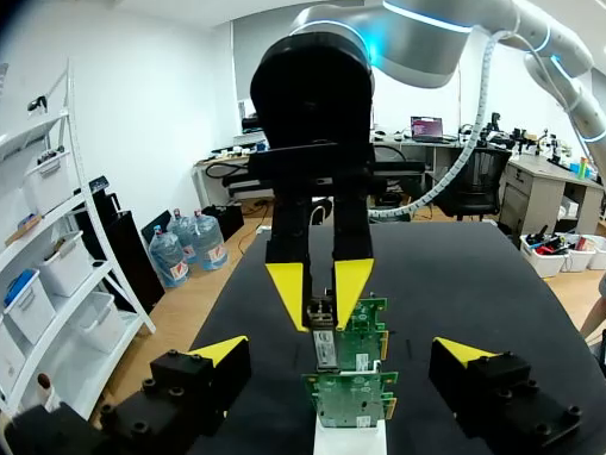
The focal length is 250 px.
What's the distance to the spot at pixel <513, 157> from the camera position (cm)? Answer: ~148.4 centimetres.
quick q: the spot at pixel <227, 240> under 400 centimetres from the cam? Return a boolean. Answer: True
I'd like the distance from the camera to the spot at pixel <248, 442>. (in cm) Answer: ~21.1 centimetres.
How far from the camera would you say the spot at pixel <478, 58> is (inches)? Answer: ~76.2 inches.
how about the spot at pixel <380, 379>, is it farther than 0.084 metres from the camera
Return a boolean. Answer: True
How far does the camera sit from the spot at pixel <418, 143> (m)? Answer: ~2.113 metres.
